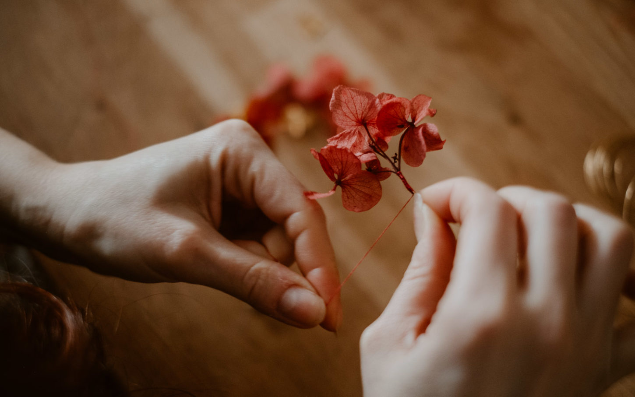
Width of the dried petal cluster located at column 372, row 143 please. Answer in inches.
Answer:
About 1.9 inches.
